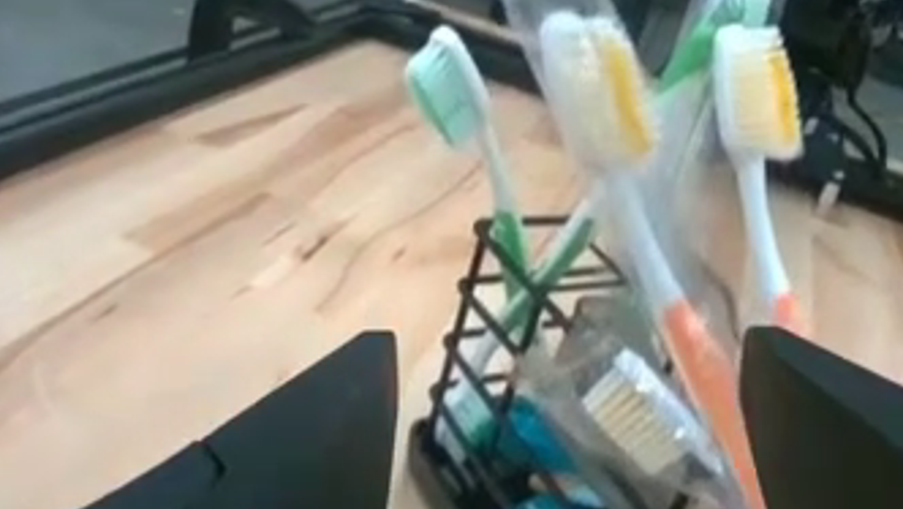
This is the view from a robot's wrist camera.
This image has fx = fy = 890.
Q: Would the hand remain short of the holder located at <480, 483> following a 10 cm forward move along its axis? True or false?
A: True
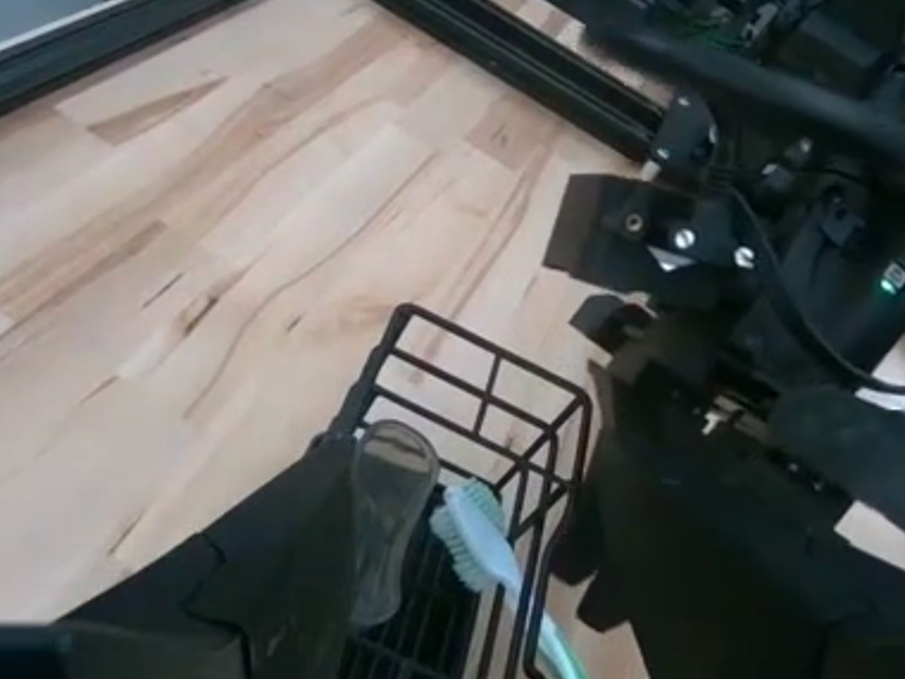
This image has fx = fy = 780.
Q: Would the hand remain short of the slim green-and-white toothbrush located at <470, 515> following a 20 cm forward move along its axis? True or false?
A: False
